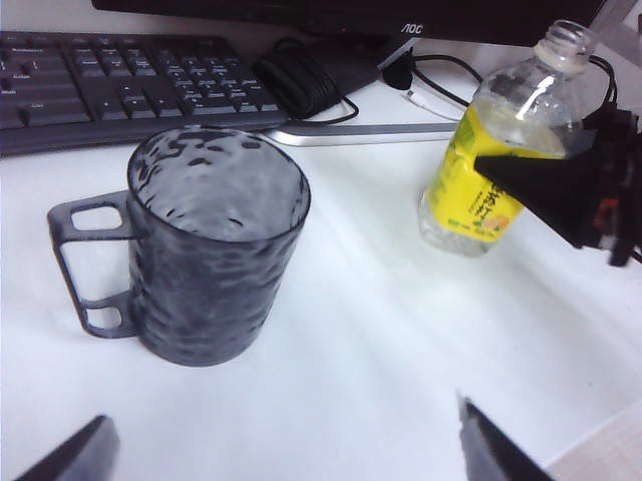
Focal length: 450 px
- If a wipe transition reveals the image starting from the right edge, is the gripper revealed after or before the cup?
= before
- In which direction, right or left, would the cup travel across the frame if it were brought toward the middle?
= right
